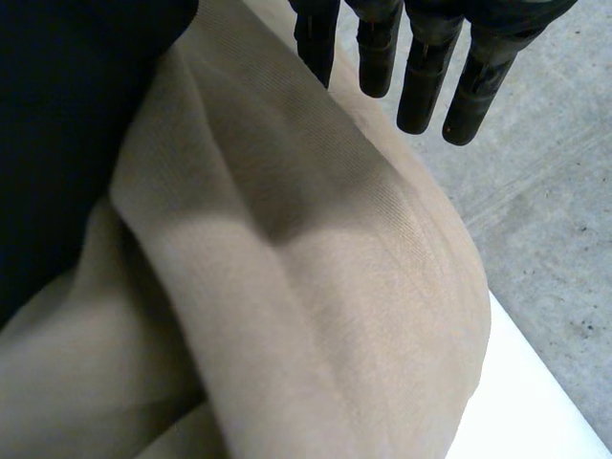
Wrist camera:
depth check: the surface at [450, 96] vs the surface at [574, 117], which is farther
The surface at [450, 96].
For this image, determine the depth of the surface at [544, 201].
~55.1 centimetres.
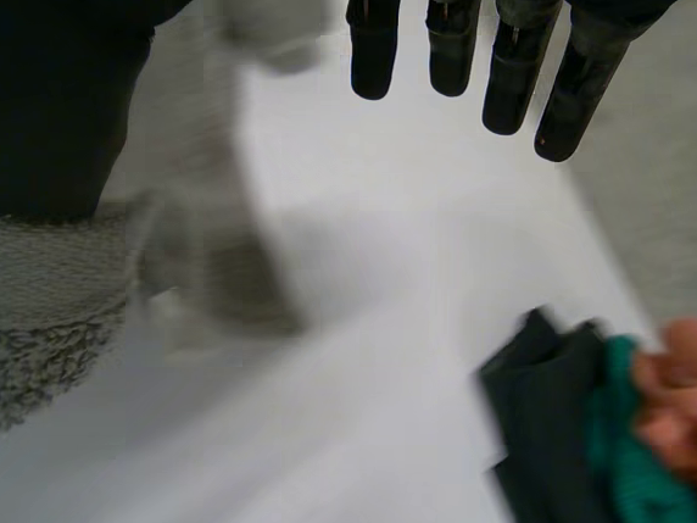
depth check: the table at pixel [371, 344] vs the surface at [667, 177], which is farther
The surface at [667, 177].
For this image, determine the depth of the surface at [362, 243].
~36.3 centimetres.
